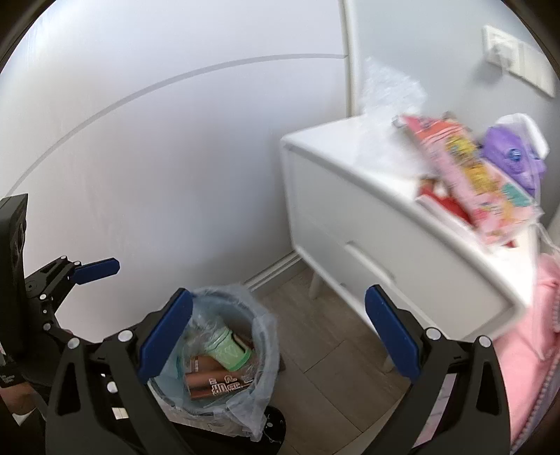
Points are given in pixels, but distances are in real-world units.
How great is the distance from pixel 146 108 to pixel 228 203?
0.274 m

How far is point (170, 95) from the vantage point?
0.907 feet

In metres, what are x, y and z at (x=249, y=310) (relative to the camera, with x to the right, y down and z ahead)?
(-0.046, 0.146, 0.375)

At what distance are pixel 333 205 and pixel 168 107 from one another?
31.7 cm

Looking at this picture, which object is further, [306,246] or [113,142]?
[306,246]

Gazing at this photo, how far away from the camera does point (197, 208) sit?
44.3 cm

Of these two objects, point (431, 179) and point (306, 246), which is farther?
point (306, 246)

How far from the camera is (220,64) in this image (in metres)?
0.287

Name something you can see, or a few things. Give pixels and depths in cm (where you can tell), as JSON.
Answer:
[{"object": "brown packet", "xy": [211, 380]}, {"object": "white nightstand", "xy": [350, 217], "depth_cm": 28.8}, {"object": "clear plastic bottle", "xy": [228, 348]}, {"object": "round bin", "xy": [271, 345], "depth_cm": 32.5}, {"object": "purple pack", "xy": [515, 154]}]

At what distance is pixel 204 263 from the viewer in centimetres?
53.1

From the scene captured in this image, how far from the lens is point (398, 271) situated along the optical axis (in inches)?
9.69

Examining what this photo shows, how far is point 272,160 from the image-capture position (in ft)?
1.550

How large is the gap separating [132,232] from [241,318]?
28.4cm

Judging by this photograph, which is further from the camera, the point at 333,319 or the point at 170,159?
the point at 333,319

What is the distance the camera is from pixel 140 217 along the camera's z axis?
0.376 metres

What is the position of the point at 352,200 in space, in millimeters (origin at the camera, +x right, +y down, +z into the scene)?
(101, -41, 267)

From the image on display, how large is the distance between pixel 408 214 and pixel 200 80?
1.222 ft

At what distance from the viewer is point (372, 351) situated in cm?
54.1
